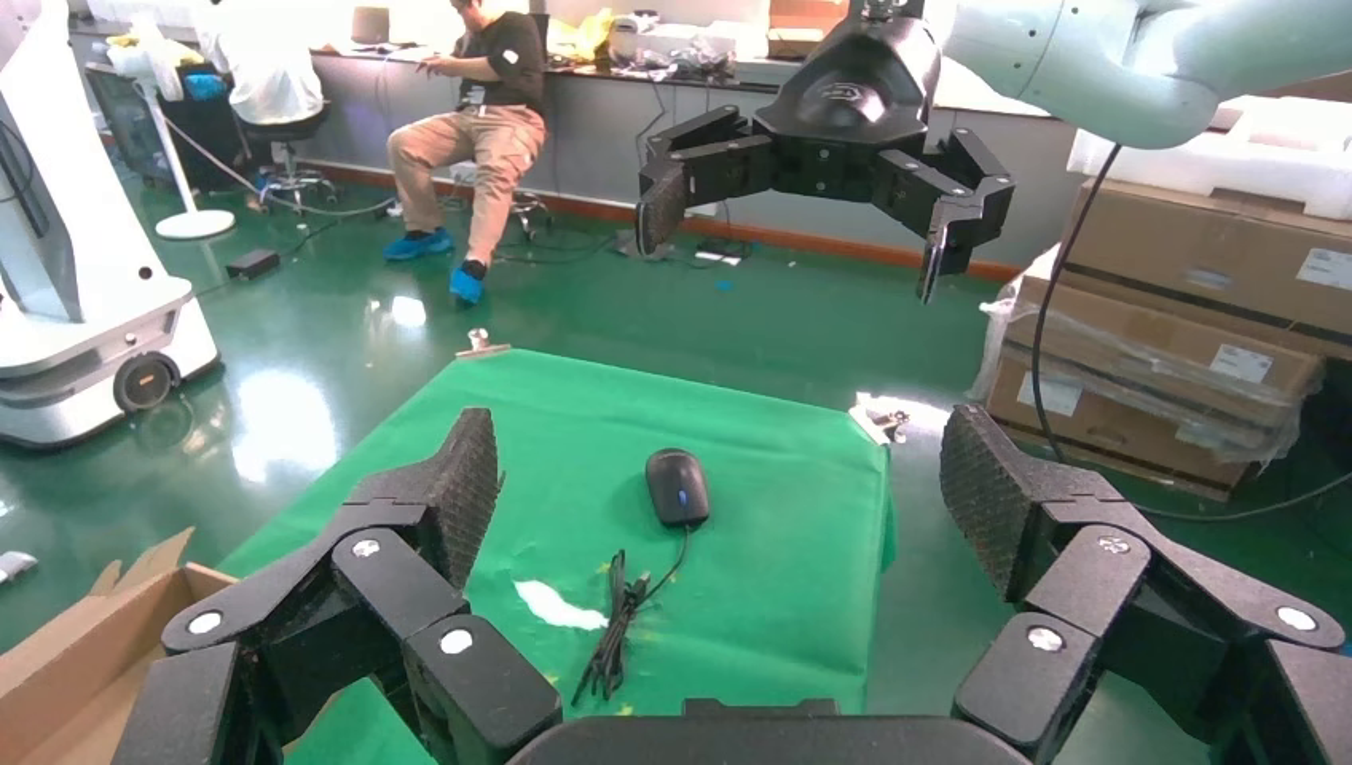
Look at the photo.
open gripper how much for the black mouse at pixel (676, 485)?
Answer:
Approximately 0.06 m
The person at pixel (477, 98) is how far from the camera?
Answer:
Approximately 2.83 m
